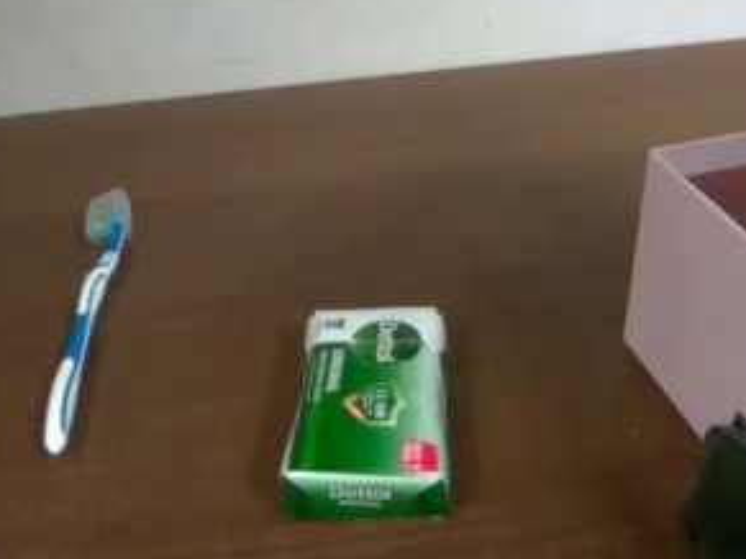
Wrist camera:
gripper opening for the green packet = 5.2 centimetres
the toothbrush @ (x=108, y=221) to the green packet @ (x=365, y=460) dist = 23.5 centimetres
nearer to lens (the green packet / the toothbrush) = the green packet
